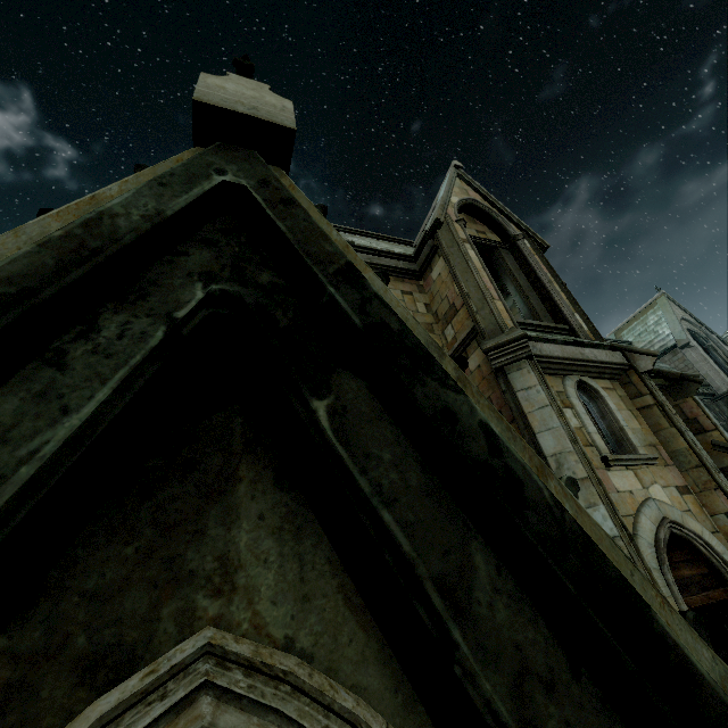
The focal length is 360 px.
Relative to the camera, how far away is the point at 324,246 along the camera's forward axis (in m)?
1.46

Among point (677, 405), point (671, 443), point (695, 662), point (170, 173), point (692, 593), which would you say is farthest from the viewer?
point (677, 405)

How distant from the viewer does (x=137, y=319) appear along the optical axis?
3.67ft

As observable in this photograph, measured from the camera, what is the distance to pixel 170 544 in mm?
1108

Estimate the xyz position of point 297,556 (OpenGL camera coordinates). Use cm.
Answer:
(-22, -64, -120)

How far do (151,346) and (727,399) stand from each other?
109ft

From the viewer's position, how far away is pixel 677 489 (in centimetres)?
746

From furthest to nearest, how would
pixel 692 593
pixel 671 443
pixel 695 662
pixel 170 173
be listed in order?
1. pixel 671 443
2. pixel 692 593
3. pixel 170 173
4. pixel 695 662

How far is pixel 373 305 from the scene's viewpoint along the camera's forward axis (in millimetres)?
1335

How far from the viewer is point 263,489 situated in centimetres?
129

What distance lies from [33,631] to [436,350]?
4.55 ft

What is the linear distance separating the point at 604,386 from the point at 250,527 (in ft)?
32.4

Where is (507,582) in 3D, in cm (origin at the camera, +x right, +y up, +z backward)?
(40, -61, -102)

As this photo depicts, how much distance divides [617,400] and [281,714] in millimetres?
9895

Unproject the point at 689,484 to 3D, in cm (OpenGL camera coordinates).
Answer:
(686, -253, -766)

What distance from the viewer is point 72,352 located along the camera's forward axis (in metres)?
1.00

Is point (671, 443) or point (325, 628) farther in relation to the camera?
point (671, 443)

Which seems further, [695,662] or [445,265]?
[445,265]

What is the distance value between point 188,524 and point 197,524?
0.09ft

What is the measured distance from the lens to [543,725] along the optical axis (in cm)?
83

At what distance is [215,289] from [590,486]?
6.87 m

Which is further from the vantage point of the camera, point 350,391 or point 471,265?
point 471,265

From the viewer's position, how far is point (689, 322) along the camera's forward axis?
28.1 meters
